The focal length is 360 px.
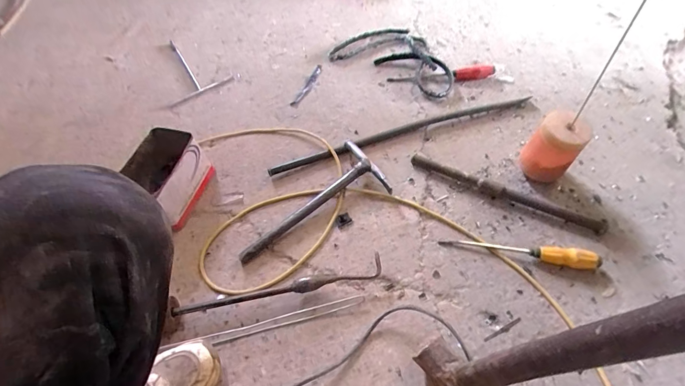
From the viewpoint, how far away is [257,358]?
56.2 centimetres

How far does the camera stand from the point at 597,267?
603 millimetres

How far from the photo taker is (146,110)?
0.897 metres

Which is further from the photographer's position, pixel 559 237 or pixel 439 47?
pixel 439 47

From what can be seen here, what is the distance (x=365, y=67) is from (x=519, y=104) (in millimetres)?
396

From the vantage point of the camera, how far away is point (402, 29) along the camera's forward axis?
105.3 centimetres

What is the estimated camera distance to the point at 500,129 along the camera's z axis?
0.811 metres

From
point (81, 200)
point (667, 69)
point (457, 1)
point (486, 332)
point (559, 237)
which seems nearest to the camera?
point (81, 200)

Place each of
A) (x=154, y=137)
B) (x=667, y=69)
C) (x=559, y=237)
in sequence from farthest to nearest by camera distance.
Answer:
(x=667, y=69)
(x=154, y=137)
(x=559, y=237)

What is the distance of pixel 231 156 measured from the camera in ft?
2.715

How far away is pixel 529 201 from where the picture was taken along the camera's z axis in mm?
690

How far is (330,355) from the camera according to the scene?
1.817 ft

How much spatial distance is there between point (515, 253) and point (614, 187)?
0.267 m

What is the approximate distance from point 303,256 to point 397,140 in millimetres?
344

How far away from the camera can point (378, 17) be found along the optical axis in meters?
1.118

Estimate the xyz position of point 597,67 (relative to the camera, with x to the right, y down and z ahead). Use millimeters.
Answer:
(640, -314, 895)

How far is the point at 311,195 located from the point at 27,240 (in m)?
0.524

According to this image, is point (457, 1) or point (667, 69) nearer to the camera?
point (667, 69)

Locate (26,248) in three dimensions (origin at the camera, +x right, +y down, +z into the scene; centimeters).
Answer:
(-19.5, 3.4, 22.0)

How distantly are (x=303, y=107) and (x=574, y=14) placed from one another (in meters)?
0.832

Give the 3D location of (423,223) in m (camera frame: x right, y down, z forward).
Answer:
(0.154, 0.059, 0.681)

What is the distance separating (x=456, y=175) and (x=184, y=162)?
53.5cm

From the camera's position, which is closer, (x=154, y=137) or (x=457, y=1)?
(x=154, y=137)
